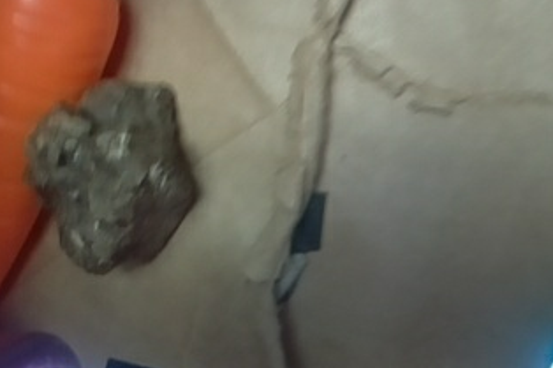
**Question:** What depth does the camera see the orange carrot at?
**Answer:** About 11.6 centimeters.

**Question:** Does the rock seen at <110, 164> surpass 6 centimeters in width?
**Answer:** No.

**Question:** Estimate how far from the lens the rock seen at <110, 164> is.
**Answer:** About 11.5 centimeters.

